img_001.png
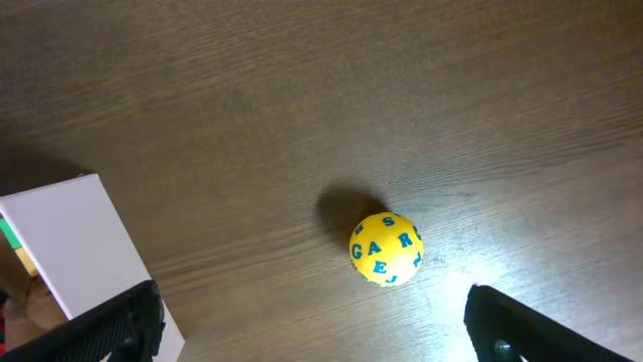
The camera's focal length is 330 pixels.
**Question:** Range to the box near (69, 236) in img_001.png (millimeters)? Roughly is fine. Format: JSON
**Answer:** {"answer_mm": 230}

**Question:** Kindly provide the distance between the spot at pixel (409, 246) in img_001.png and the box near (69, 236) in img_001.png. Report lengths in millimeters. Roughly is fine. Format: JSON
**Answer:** {"answer_mm": 255}

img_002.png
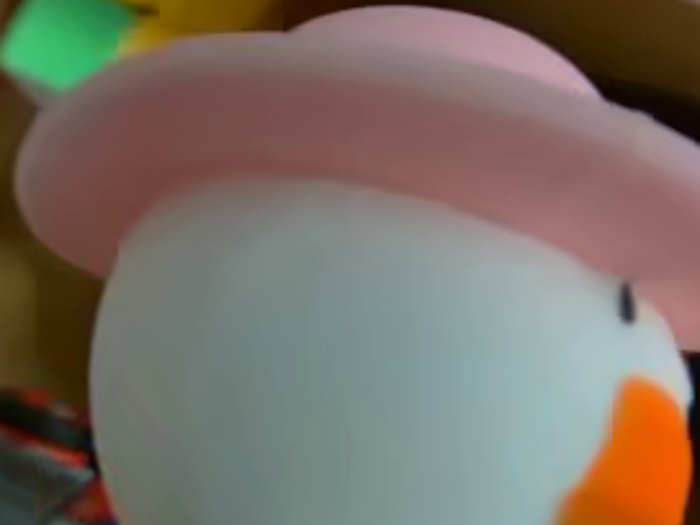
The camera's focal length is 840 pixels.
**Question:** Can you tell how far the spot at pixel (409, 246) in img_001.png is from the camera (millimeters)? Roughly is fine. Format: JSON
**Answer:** {"answer_mm": 267}

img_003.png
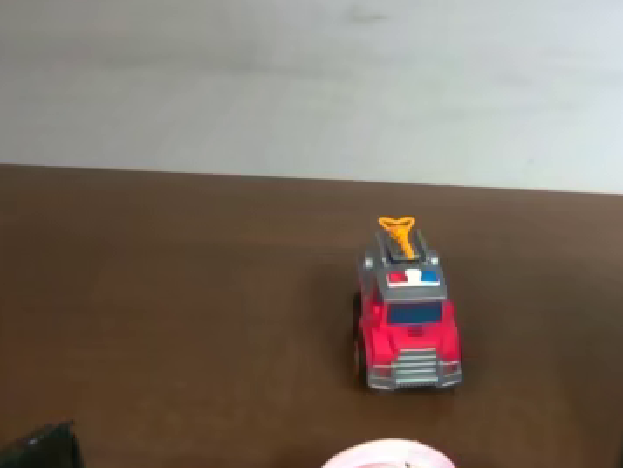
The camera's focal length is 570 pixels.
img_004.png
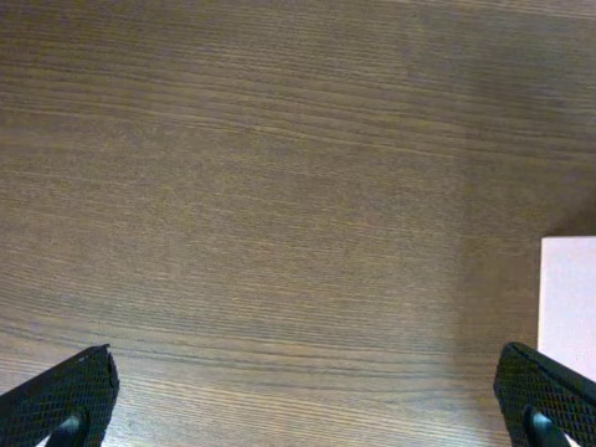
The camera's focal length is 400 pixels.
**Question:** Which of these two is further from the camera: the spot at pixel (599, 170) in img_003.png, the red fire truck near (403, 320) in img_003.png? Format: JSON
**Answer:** {"answer": "spot at pixel (599, 170) in img_003.png"}

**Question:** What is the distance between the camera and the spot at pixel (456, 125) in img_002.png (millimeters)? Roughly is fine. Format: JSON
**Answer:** {"answer_mm": 69}

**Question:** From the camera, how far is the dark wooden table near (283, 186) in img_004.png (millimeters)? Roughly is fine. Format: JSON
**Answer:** {"answer_mm": 279}

